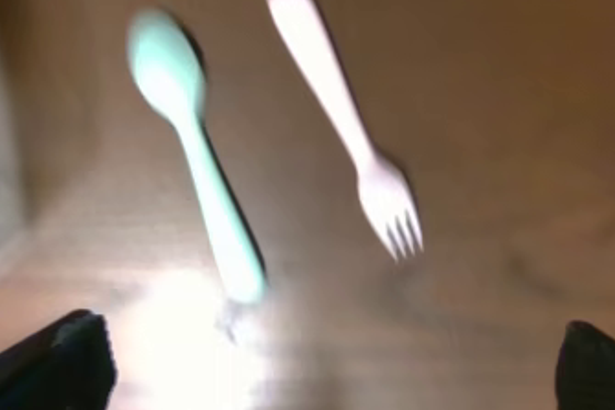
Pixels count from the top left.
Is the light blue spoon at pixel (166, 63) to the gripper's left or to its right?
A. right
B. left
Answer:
B
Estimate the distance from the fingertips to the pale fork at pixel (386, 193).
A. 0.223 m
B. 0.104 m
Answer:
A
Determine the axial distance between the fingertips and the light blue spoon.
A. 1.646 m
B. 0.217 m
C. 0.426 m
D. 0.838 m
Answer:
B
